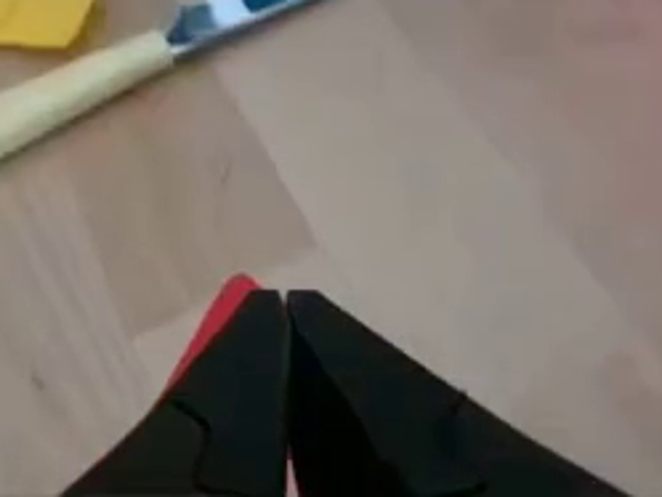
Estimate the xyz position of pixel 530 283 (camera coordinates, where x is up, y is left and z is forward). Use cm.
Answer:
(-0.7, -4.0, 19.0)

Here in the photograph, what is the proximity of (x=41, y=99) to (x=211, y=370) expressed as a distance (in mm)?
156

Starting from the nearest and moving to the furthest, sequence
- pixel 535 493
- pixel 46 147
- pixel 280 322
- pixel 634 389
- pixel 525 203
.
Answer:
pixel 535 493
pixel 280 322
pixel 634 389
pixel 525 203
pixel 46 147

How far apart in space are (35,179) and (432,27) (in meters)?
0.109

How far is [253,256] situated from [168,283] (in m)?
0.020

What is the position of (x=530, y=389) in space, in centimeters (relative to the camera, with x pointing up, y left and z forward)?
(-2.7, -3.8, 17.9)

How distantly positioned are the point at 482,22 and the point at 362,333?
0.147 metres

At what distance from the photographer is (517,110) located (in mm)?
210

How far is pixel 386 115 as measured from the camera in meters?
0.213

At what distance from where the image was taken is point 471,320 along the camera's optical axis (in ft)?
0.614

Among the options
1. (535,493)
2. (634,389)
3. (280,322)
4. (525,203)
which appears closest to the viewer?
(535,493)

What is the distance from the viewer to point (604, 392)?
178 mm

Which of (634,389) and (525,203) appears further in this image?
(525,203)

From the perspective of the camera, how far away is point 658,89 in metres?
0.208

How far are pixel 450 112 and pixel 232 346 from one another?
0.135 m

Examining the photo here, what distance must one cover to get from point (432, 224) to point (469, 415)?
0.124 m

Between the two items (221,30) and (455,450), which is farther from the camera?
(221,30)

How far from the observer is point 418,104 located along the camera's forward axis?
0.213 m

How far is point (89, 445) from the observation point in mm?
181

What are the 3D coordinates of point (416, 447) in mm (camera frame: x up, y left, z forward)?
(-15, -6, 70)

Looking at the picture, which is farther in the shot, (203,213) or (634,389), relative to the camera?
(203,213)

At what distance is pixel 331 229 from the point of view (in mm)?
200

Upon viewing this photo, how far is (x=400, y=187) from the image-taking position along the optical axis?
20.3cm
